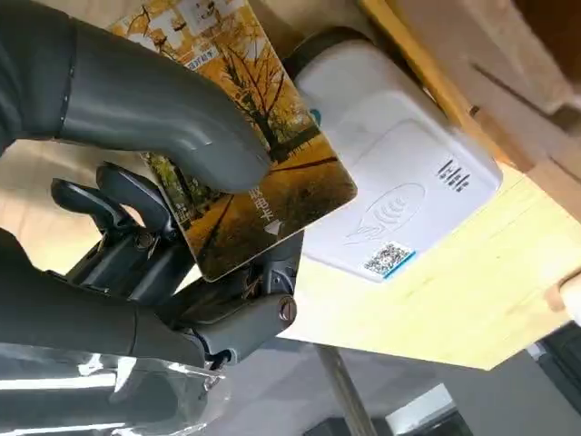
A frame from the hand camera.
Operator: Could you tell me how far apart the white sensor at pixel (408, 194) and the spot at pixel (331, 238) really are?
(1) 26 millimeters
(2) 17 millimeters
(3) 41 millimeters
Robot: 3
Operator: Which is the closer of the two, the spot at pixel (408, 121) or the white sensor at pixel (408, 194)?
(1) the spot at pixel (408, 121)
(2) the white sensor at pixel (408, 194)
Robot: 1
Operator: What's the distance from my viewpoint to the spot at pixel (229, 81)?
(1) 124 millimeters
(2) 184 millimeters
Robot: 1
